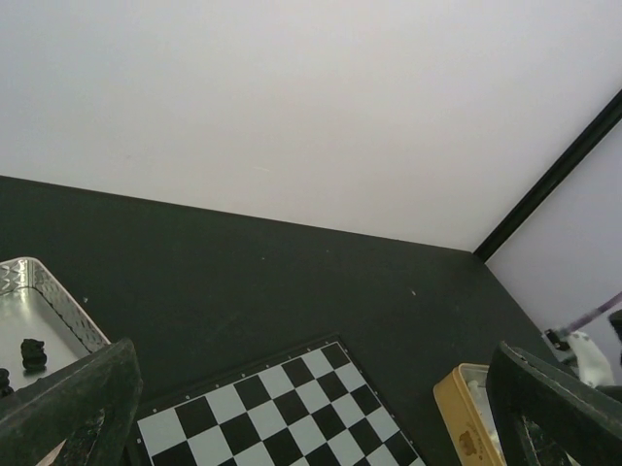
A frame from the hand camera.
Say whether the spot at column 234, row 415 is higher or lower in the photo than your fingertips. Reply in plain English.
In the photo, the spot at column 234, row 415 appears lower than the fingertips.
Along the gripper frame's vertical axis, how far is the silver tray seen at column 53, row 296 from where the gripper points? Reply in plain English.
The TCP, moving up or down in the end effector's frame to center on the silver tray seen at column 53, row 296, needs to go 14.4 cm down.
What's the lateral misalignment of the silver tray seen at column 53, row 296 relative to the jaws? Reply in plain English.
In the left-right direction, the silver tray seen at column 53, row 296 is displaced from the claw by 26.0 cm to the left.
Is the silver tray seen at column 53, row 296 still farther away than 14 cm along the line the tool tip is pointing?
yes
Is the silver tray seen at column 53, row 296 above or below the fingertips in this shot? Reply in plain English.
The silver tray seen at column 53, row 296 appears above the fingertips in the shot.
